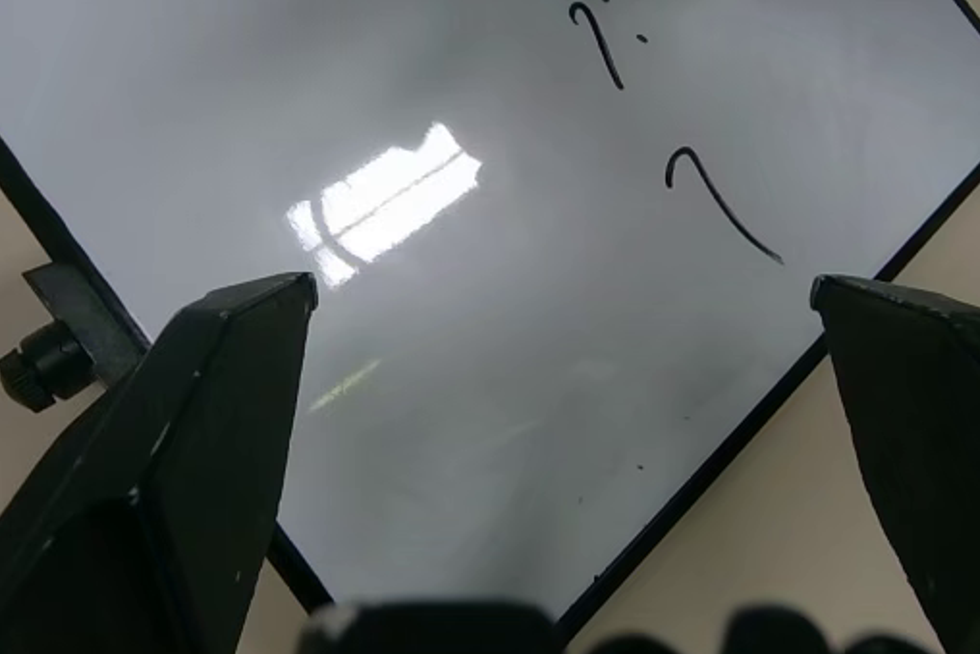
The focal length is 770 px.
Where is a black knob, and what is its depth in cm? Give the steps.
Position in the image: (49, 367)
Edge pixels: (23, 339), (64, 397)
Size in the image = √((64 − 23)² + (397 − 339)²) = 71 px
True size ≈ 1.3 cm
Distance from the camera = focal length × true size ÷ size in the image = 770 × 1.3 ÷ 71 = 14.1 cm
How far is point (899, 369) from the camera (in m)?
0.085
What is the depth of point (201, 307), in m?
0.080
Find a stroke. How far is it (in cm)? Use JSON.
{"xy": [687, 153], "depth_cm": 20.7}
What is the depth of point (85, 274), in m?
0.143
